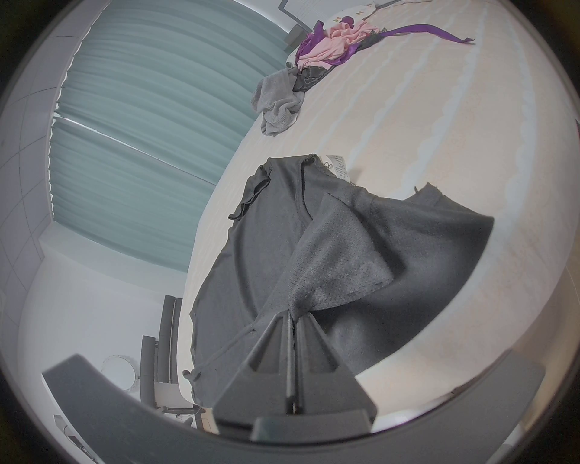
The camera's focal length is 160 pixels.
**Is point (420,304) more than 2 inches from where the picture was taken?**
yes

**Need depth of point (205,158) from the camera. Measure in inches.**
about 54.7 inches

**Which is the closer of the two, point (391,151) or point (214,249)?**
point (391,151)

